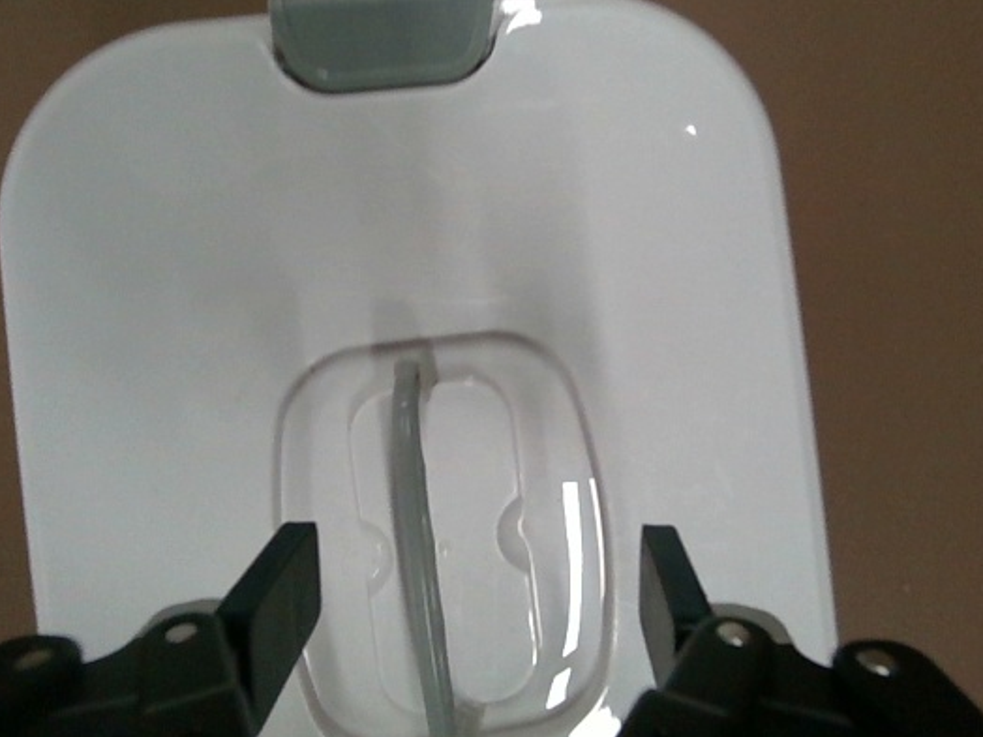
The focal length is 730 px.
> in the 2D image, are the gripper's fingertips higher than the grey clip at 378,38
No.
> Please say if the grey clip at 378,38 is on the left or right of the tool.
Should be left.
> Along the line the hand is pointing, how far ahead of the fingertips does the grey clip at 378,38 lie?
5.9 cm.
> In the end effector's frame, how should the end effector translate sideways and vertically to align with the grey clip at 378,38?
Go 3.2 cm left and 13.5 cm up.
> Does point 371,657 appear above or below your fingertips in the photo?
Point 371,657 appears below the fingertips in the photo.
